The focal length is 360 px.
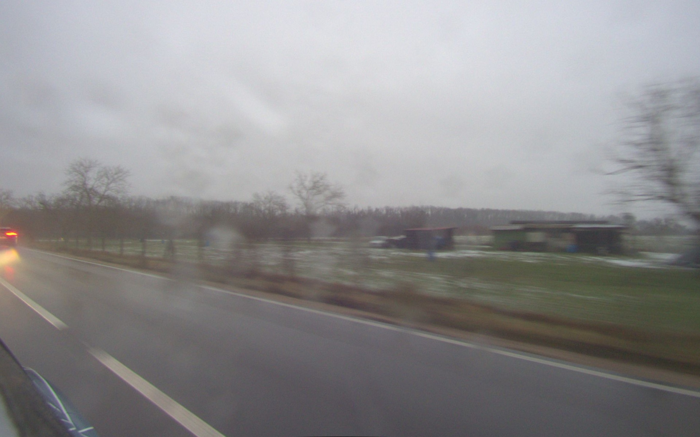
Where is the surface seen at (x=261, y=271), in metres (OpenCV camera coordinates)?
(-3.35, 2.13, 14.70)

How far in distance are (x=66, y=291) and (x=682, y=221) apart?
2600 cm

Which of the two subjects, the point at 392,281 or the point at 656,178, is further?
the point at 656,178

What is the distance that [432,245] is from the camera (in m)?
36.9

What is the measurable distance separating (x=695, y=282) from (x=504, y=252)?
19287 mm

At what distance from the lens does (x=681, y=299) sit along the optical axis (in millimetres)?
11839

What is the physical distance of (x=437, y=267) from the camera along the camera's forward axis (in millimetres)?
23063

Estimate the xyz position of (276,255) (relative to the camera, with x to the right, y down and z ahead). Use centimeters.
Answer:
(-264, 146, 1414)

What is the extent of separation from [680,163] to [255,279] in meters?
21.6

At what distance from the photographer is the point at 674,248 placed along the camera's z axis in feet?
113

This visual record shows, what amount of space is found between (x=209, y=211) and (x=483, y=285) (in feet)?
230

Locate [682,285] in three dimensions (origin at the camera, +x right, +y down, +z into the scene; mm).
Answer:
(14407, 2826, 15515)

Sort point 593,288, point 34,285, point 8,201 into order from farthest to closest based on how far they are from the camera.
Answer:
point 8,201, point 593,288, point 34,285

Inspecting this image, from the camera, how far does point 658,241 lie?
1384 inches

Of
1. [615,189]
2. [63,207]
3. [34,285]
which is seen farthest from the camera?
[63,207]

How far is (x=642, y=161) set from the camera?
18395mm

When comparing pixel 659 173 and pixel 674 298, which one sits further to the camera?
pixel 659 173

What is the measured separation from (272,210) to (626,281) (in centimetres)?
5960

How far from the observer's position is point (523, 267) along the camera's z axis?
22.6m

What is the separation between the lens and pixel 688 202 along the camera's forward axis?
1753 centimetres

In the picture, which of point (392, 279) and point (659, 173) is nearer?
point (392, 279)

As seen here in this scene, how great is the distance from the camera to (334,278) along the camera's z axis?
1741 centimetres

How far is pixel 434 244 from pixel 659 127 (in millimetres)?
20944
